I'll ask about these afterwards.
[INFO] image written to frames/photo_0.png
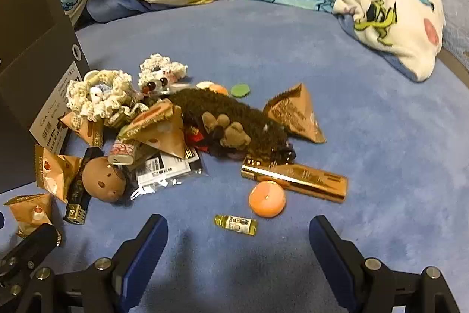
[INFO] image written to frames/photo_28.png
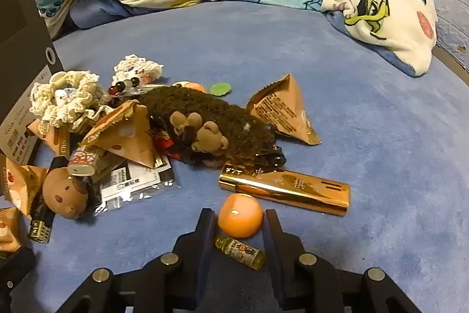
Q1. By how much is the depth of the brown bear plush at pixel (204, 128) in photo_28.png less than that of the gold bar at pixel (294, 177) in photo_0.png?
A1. 0.035 m.

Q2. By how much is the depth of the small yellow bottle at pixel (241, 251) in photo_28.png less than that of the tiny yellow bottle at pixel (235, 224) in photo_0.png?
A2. 0.033 m.

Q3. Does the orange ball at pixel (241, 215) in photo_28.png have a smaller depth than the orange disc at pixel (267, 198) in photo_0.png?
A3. Yes.

